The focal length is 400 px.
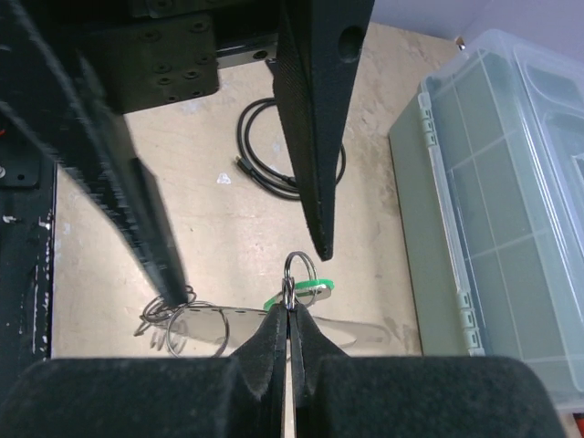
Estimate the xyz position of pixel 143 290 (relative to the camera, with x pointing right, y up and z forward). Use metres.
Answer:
(-0.152, -0.073, 0.405)

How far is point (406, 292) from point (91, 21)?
1.602ft

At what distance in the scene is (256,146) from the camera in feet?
1.728

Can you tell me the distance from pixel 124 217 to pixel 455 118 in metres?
0.455

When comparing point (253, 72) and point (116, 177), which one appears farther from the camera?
point (253, 72)

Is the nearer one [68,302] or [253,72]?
[68,302]

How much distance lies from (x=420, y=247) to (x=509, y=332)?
16.0 cm

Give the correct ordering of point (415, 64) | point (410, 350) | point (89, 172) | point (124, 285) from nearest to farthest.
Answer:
point (89, 172)
point (124, 285)
point (410, 350)
point (415, 64)

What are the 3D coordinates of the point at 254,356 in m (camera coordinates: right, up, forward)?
(-0.008, -0.030, 0.087)

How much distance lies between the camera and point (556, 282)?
34.7 cm

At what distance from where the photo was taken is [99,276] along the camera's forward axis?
39.4 centimetres

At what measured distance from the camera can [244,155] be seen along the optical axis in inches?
19.96

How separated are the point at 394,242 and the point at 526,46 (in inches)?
11.20

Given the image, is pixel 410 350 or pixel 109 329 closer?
pixel 109 329

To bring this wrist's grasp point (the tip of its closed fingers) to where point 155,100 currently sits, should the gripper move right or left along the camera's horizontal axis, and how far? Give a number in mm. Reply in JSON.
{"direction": "left", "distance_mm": 51}

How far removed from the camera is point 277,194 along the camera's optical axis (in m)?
0.508

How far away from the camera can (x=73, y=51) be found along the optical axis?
9.4cm

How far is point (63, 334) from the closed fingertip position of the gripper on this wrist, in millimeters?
311

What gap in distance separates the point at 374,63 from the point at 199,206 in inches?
16.67

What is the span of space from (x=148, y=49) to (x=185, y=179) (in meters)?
0.356

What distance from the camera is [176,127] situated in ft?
1.615

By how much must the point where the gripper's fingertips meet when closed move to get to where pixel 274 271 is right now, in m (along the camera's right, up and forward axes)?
(-0.020, -0.034, 0.318)

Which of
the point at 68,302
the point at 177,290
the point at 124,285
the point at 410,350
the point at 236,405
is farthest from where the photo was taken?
the point at 410,350

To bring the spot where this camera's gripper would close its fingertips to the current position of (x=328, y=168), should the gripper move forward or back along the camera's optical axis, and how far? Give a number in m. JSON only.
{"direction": "back", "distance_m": 0.022}

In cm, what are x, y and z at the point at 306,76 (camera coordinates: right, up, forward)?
(0.4, 3.9, 10.8)

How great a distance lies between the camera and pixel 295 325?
0.369 feet

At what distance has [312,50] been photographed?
0.336ft
